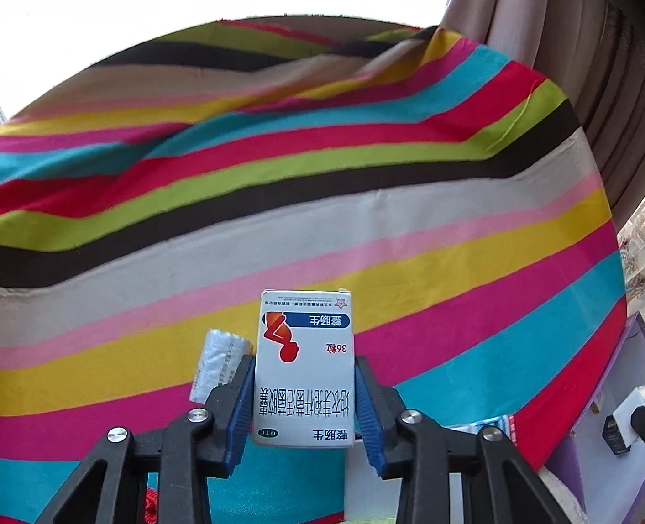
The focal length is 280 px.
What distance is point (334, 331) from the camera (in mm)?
113

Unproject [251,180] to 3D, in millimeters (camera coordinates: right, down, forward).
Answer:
(-67, -81, 260)

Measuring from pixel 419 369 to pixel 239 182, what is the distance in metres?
0.22

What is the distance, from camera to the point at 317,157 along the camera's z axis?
291 millimetres

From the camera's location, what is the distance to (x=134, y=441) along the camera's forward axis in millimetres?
56

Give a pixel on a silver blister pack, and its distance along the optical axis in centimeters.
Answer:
(218, 365), 13.4 centimeters

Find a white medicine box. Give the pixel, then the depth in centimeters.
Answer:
(302, 397), 9.8 centimeters

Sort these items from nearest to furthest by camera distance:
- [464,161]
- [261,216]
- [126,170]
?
1. [261,216]
2. [126,170]
3. [464,161]

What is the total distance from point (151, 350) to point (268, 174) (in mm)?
192

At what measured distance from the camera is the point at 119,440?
2.03 inches

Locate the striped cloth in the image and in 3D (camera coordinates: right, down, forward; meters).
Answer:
[261,211], at (-0.051, -0.044, 0.235)

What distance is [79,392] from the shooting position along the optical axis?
0.417 feet

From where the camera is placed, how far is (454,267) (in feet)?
0.70

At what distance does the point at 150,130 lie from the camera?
272mm

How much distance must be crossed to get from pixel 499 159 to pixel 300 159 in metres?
0.29

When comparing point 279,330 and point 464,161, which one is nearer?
point 279,330

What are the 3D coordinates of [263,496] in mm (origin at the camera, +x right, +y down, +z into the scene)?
(-30, 126, 111)

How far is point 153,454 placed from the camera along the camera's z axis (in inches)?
2.09

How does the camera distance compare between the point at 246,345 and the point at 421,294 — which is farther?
the point at 421,294

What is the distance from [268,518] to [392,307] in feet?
0.51
